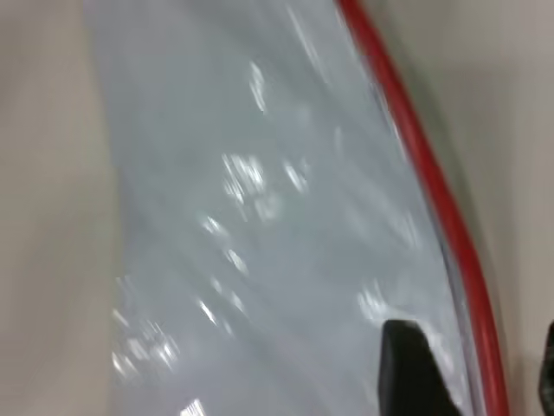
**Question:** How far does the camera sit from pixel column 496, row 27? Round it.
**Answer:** I'd estimate 24 cm.

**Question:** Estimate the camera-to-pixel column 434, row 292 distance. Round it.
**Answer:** Close to 24 cm.

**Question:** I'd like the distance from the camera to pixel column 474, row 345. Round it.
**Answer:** Its depth is about 22 cm.

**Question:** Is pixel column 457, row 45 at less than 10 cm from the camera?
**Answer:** no

